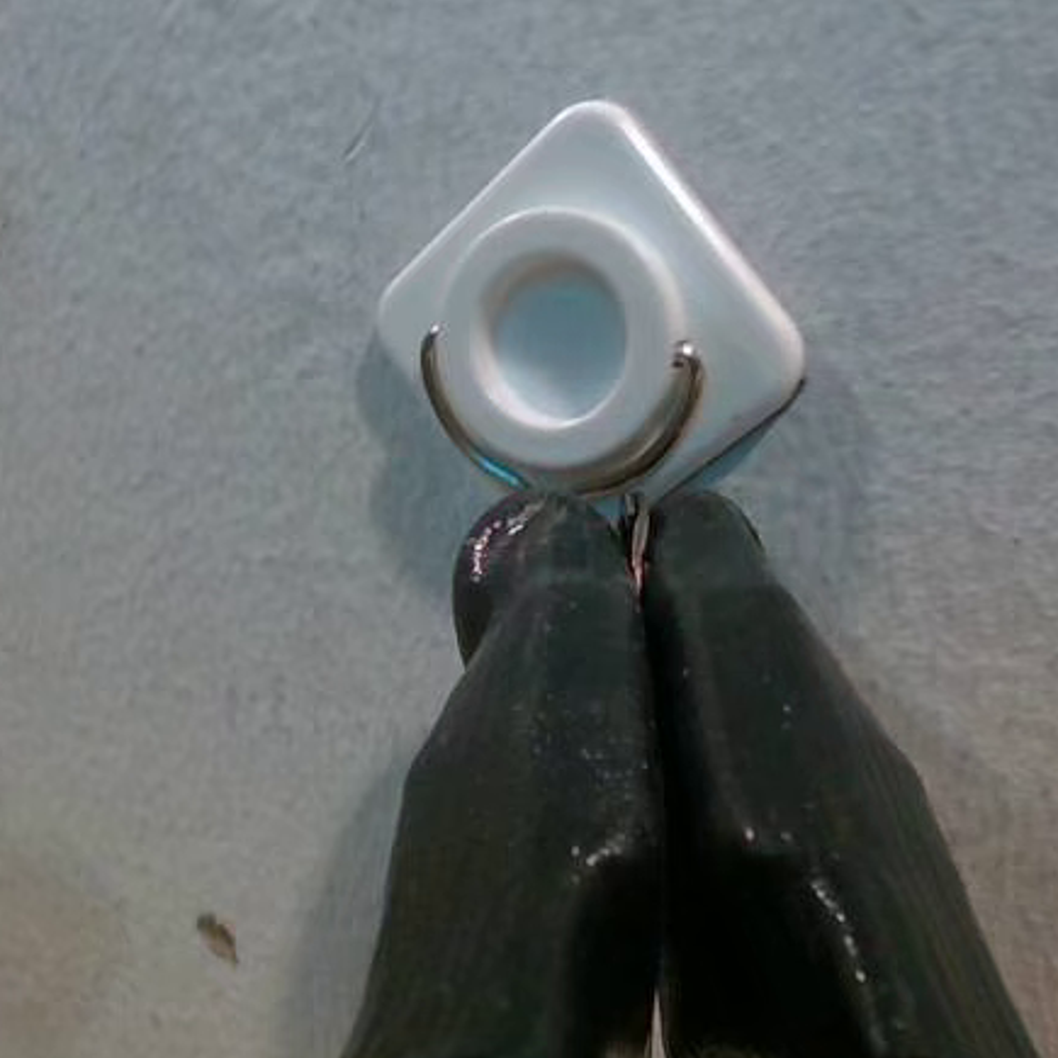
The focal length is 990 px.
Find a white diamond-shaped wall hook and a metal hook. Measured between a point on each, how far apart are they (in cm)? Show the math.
White diamond-shaped wall hook: pixel (587, 331), depth: about 11.7 cm
Metal hook: pixel (592, 482), depth: about 11.5 cm
Offset across the image: about 1.8 cm
Depth offset = 11.7 - 11.5 = 0.2 cm
Straight-line distance = sqrt(offset across the image^2 + depth offset^2) = sqrt(1.8^2 + 0.2^2) = 1.8 cm
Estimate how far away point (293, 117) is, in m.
0.139
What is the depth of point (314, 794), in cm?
15.7
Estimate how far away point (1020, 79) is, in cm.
9.9
